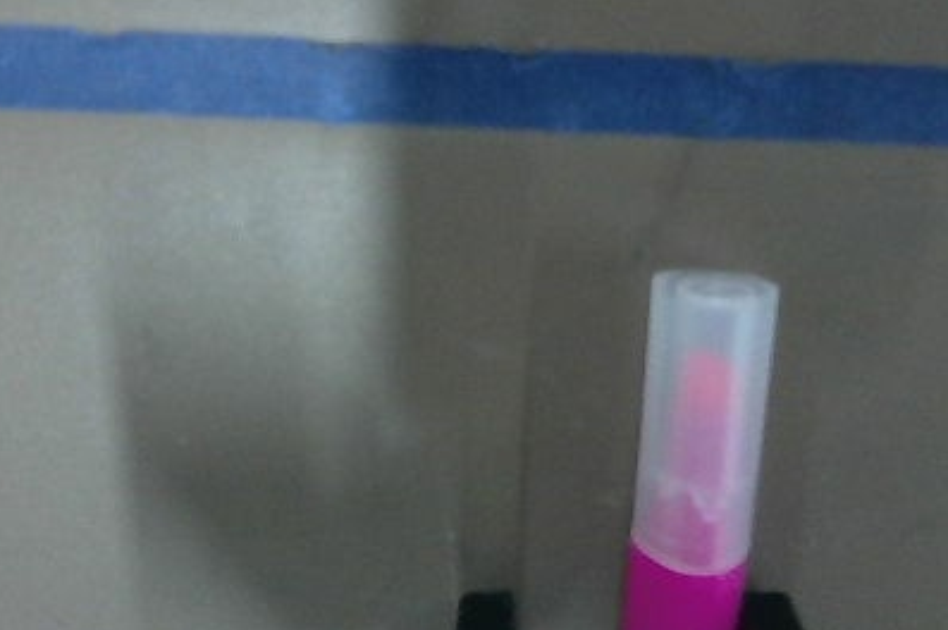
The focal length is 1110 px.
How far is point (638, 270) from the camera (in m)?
0.143
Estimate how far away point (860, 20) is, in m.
0.137
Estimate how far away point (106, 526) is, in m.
0.148
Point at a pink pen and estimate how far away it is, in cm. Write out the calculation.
Location: (712, 318)
Endpoints: (632, 549), (746, 560)
Size in the image = √((746 − 632)² + (560 − 549)²) = 115 px
Real size ≈ 1.5 cm
Distance from the camera = focal length × real size / size in the image = 1110 × 1.5 / 115 = 14.5 cm
